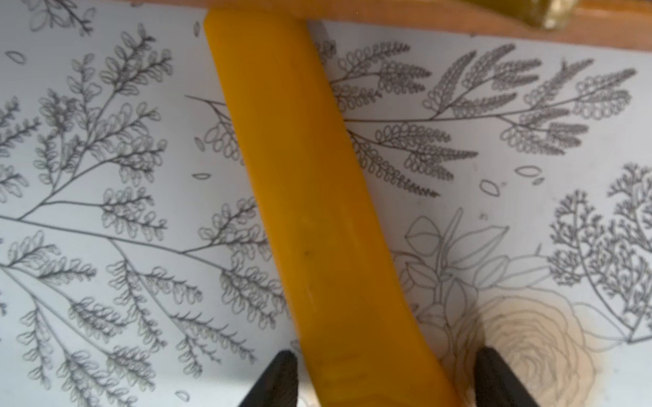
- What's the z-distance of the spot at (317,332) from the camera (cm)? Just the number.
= 9.2
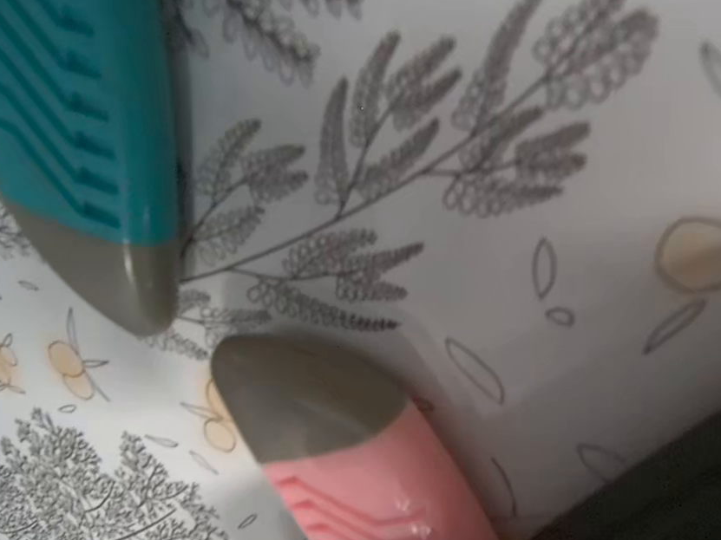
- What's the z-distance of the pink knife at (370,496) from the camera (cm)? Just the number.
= 8.4
